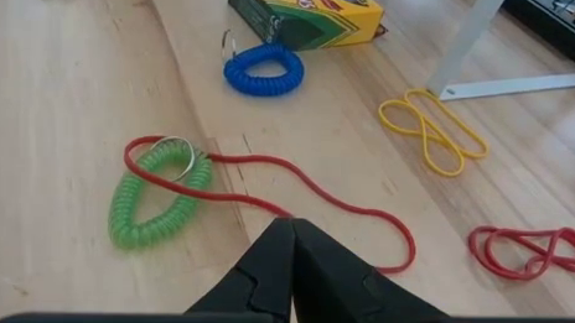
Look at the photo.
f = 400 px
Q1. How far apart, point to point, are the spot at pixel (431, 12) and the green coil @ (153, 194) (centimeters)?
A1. 34

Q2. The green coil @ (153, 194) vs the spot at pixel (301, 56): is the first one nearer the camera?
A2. Yes.

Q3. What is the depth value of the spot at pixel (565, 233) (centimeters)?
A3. 24

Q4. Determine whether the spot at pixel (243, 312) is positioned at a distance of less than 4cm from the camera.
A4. No.

